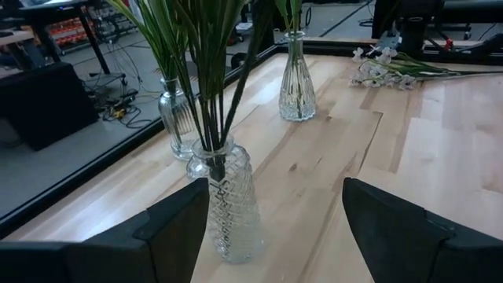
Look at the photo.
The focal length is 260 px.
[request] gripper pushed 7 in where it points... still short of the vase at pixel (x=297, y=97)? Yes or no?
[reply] yes
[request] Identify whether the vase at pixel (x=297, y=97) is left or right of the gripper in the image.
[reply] right
